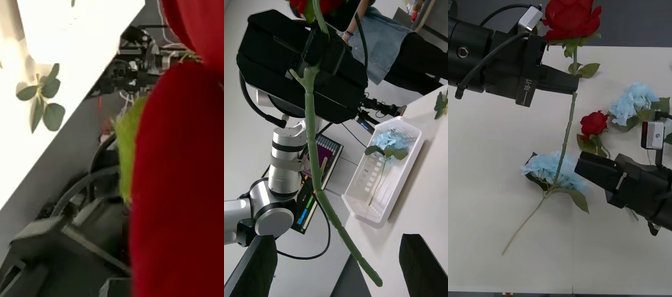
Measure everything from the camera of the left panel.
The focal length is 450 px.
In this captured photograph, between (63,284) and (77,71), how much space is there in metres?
0.642

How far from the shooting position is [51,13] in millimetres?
716

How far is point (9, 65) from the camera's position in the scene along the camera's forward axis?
63.6cm

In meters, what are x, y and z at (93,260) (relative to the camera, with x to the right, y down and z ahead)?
(-0.009, 0.056, 0.240)

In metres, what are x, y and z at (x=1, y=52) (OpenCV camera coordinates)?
(-0.152, -0.133, 0.615)

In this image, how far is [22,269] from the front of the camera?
0.802 feet

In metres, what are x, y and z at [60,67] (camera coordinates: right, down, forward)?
(-0.090, -0.144, 0.782)

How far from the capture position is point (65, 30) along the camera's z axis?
2.299 ft

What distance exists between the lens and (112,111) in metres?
3.099

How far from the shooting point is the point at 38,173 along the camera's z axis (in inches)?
88.70

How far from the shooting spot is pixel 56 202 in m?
2.464

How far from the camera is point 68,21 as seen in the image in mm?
736

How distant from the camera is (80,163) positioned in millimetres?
2703
